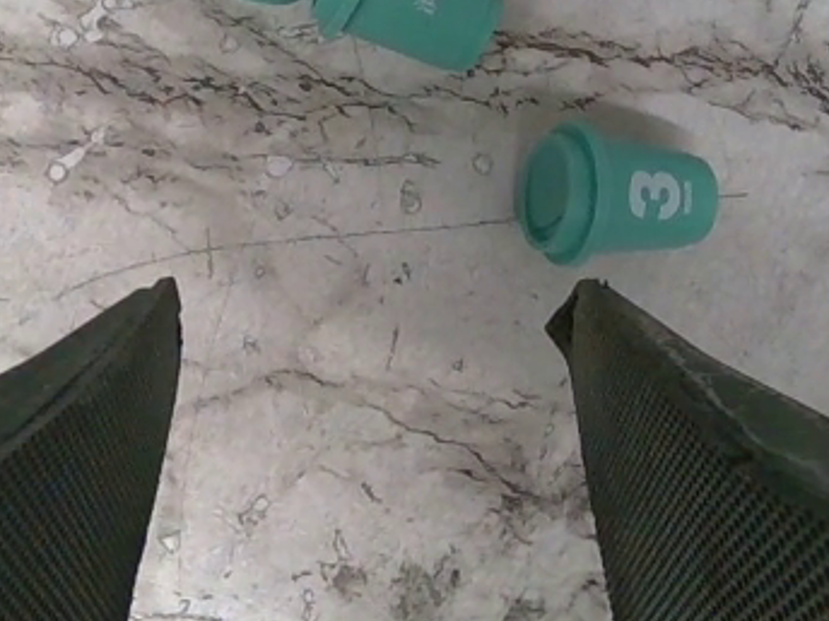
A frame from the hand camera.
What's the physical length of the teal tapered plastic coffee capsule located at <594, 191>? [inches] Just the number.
1.9
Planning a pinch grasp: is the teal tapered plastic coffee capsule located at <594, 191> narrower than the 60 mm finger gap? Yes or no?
Yes
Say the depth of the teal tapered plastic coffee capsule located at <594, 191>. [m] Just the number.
0.224
